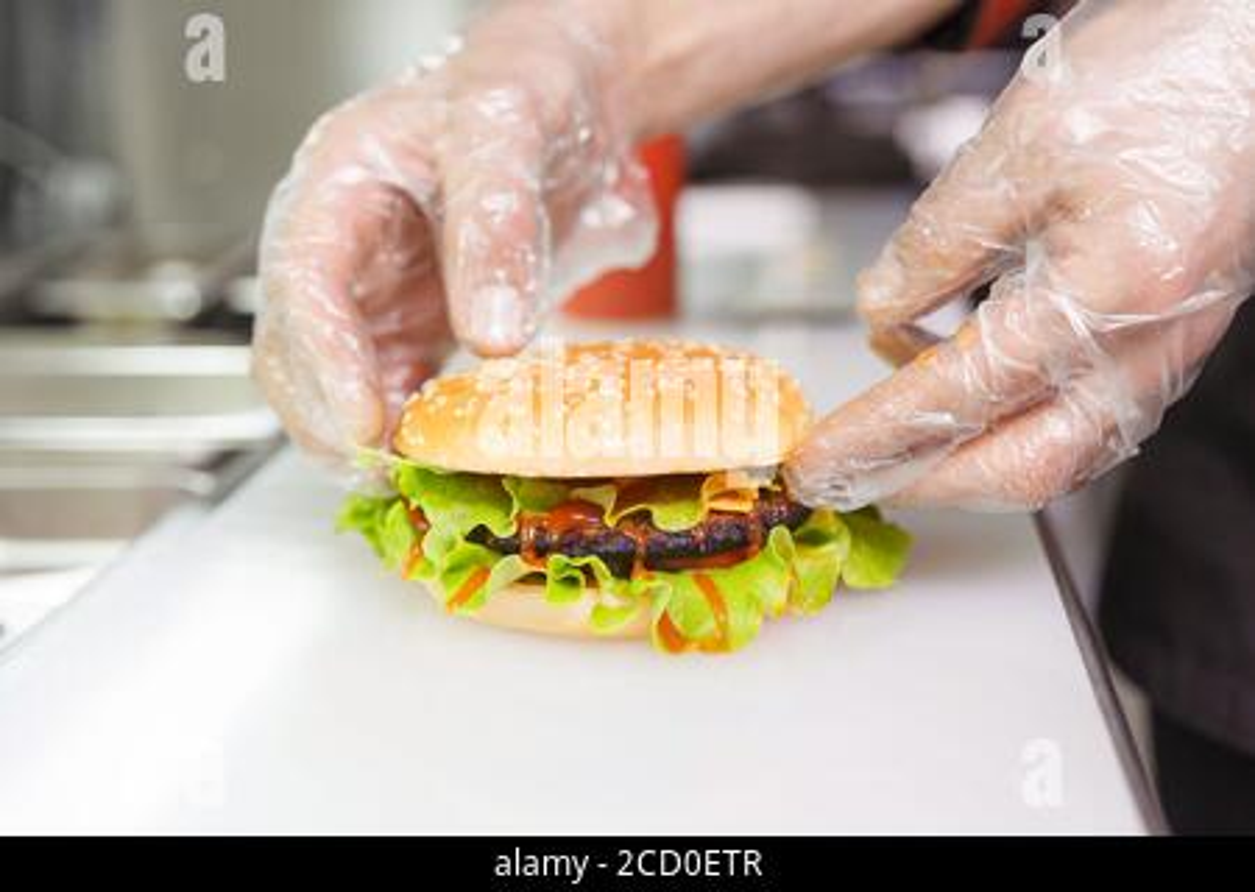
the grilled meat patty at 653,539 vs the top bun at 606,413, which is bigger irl the top bun
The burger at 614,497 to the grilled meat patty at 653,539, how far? 16 mm
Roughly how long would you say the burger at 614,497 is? 151 mm
